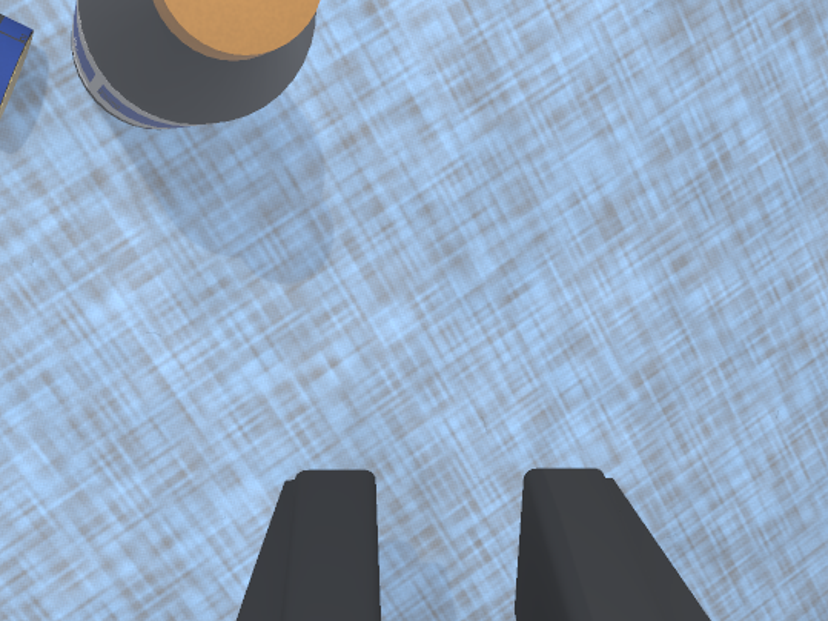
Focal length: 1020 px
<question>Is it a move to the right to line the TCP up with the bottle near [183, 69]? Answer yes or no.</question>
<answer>No.</answer>
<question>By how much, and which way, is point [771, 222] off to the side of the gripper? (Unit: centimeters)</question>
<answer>Best guess: 15.8 cm to the right.</answer>
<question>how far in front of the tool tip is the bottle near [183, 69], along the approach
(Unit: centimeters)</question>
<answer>11.5 cm along the approach axis.</answer>
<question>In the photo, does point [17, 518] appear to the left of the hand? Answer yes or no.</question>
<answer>Yes.</answer>
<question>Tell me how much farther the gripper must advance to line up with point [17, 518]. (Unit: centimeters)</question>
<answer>Close to 20.2 cm.</answer>
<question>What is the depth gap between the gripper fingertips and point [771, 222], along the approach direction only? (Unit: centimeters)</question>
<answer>Around 30.2 cm to go.</answer>
